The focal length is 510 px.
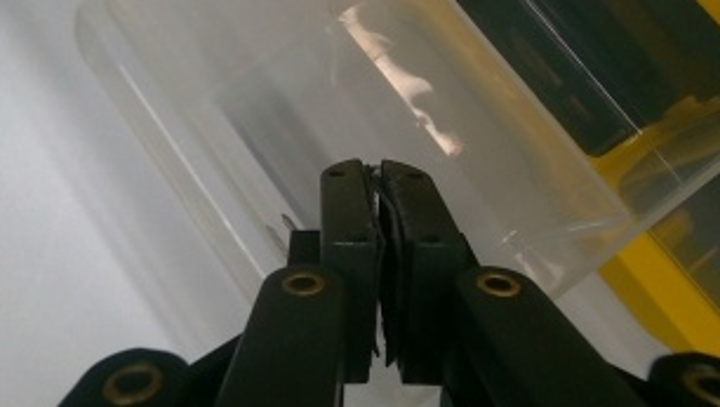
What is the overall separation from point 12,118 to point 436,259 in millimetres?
209

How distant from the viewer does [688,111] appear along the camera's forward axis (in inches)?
7.96

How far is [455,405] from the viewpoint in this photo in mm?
73

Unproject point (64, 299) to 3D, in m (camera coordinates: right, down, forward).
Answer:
(-0.117, 0.038, 0.196)

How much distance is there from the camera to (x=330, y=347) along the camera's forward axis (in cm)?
6.1

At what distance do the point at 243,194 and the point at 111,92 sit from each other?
0.07m

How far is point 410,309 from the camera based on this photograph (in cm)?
7.9

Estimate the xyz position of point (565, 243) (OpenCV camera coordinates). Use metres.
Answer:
(0.085, 0.016, 0.217)

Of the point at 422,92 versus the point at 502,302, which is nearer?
the point at 502,302

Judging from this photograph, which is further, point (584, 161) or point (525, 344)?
point (584, 161)

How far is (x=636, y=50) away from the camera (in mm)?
204

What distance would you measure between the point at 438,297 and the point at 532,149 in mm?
145

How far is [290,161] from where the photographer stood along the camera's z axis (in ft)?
0.70

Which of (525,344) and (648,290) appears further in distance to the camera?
(648,290)

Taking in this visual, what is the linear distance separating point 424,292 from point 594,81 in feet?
0.52

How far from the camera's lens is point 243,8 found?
224mm

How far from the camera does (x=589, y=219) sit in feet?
0.66
